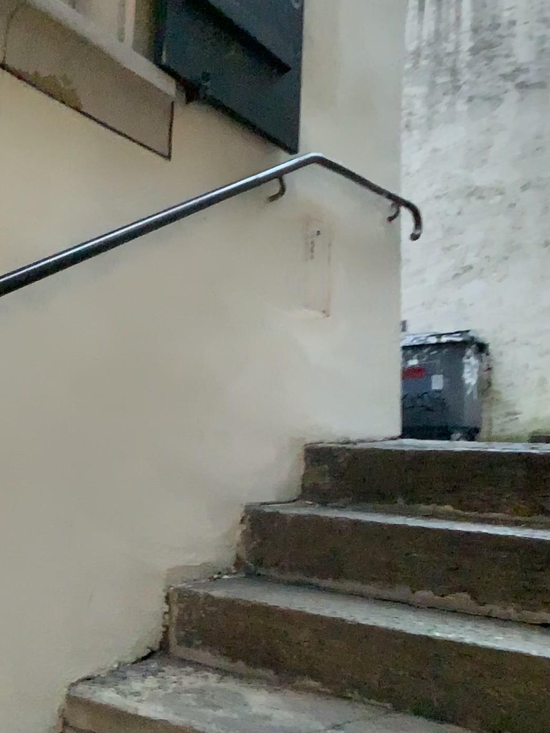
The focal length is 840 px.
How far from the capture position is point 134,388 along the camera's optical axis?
1920 mm

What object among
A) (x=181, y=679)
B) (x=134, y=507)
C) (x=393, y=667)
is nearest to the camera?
(x=393, y=667)

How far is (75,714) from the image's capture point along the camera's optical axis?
162cm

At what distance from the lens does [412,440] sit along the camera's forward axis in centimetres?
244

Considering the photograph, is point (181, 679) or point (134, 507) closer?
point (181, 679)

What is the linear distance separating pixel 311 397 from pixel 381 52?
1.42m

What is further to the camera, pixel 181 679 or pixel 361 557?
pixel 361 557

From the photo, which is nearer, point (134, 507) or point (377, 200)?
point (134, 507)

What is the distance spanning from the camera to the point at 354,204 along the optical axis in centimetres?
283

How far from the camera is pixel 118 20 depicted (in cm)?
196

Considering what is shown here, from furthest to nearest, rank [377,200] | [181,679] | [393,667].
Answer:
[377,200]
[181,679]
[393,667]

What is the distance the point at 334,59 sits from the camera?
2.81m

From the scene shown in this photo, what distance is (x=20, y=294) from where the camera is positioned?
64.1 inches

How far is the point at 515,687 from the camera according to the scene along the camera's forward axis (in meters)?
1.46

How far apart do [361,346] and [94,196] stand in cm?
131

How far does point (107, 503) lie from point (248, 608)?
1.26 ft

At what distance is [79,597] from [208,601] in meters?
0.30

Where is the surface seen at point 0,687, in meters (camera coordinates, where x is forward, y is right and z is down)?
(1.55, -0.51, 0.60)

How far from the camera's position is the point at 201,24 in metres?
2.13

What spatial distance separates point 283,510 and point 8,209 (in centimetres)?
103

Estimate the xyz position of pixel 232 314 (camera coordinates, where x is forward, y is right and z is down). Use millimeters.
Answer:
(2272, -116, -140)

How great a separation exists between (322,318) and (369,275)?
40cm

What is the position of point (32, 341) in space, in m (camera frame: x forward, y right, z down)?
(1.66, -0.48, -0.05)
